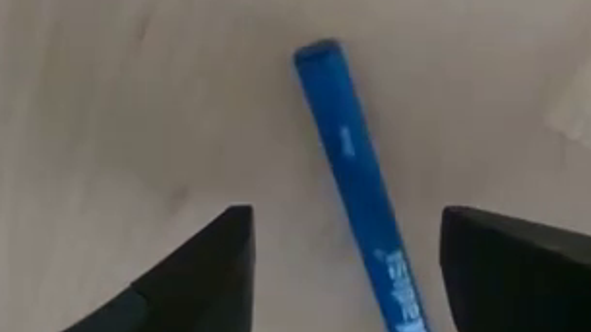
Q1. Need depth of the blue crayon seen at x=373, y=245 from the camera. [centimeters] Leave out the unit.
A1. 11.5

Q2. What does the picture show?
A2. A long blue stick with pale markings lies on a light surface, with two dark gripper fingers on either side of its lower part.

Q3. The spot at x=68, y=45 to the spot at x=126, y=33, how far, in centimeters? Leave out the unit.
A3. 1.0

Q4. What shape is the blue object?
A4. Long, thin and straight

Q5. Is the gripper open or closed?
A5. Open

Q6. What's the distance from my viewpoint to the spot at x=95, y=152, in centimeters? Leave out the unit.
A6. 10.9

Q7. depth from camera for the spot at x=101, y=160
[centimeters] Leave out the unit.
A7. 11.0

